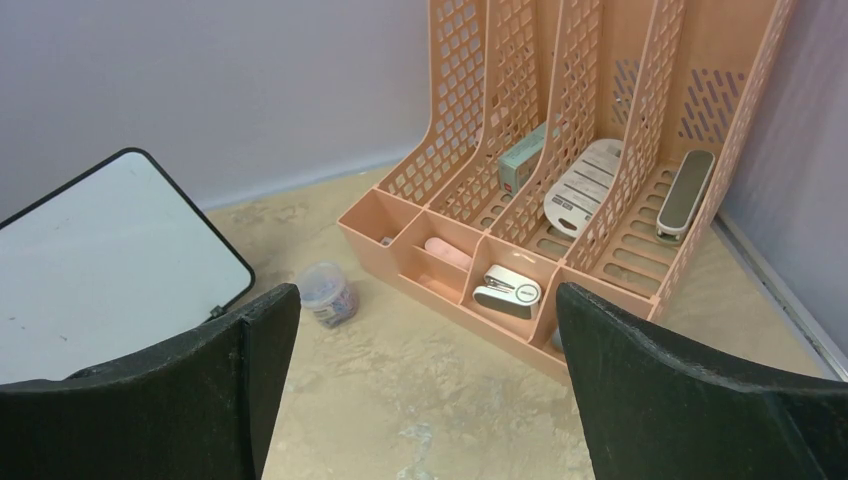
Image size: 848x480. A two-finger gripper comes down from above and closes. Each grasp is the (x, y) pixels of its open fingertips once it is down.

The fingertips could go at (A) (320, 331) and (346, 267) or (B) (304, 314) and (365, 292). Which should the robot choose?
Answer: B

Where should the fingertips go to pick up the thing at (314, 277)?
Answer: [[307, 305], [361, 286]]

